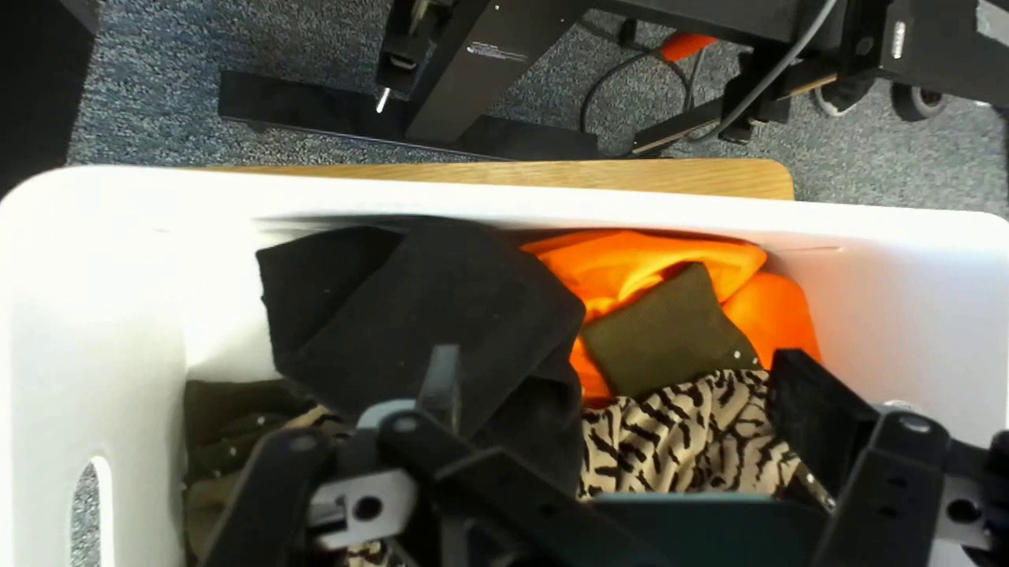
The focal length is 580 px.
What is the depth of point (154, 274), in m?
0.238
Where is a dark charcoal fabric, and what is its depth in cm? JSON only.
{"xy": [441, 304], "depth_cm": 22.4}
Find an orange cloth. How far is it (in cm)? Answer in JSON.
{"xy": [623, 261], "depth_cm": 28.2}
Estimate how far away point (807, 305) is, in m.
0.354
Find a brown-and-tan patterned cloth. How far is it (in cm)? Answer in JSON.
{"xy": [677, 440], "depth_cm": 29.0}
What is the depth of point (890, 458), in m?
0.098
